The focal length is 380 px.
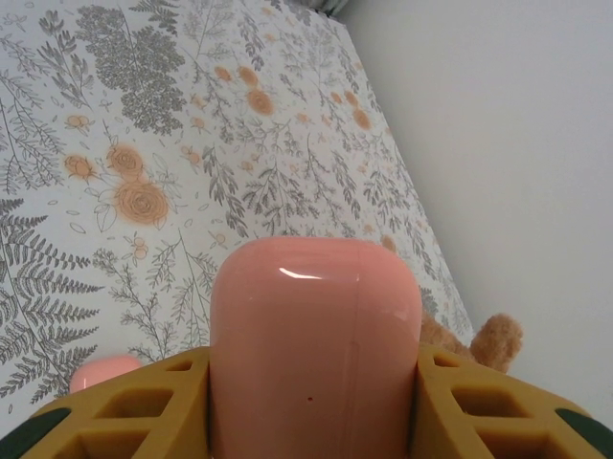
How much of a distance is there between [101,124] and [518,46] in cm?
56.5

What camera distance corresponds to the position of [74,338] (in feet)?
0.863

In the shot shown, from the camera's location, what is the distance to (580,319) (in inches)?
20.02

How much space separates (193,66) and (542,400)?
0.465m

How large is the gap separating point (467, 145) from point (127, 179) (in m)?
0.511

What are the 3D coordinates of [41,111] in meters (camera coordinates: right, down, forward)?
(-0.221, -0.098, 0.311)

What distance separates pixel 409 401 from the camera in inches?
2.59

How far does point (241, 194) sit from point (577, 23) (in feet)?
1.622

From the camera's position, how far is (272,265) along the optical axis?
0.073 m

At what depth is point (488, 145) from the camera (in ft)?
1.923

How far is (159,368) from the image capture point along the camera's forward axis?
0.078m

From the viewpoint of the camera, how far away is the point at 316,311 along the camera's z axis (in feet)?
0.234

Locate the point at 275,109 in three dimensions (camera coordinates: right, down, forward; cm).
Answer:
(-4.2, -15.7, 49.6)

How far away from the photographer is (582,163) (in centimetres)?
49.8

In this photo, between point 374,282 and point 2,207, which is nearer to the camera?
point 374,282

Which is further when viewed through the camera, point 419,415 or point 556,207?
point 556,207

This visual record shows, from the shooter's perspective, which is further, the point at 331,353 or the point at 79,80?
the point at 79,80
